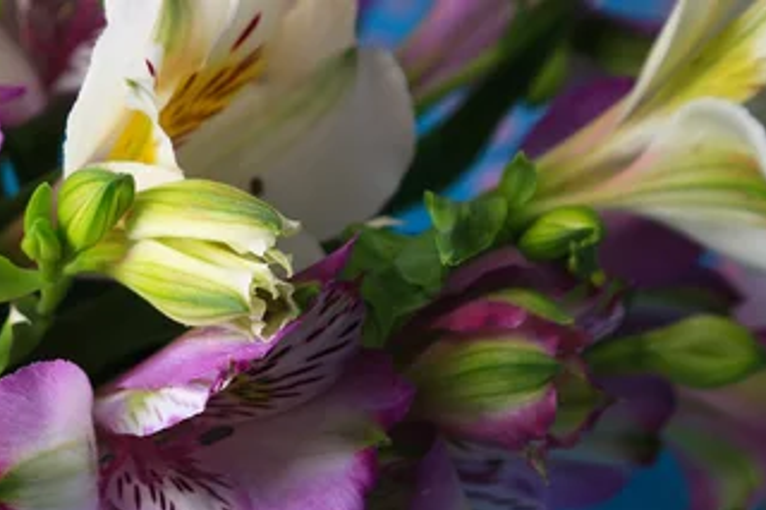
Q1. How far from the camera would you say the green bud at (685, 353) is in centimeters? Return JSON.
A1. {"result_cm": 43.7}

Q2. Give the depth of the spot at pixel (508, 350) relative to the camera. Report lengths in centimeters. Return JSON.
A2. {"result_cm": 39.9}

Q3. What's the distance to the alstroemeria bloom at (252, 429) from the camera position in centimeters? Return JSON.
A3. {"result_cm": 40.8}

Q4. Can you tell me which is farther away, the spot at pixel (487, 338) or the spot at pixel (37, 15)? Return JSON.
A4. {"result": "spot at pixel (37, 15)"}

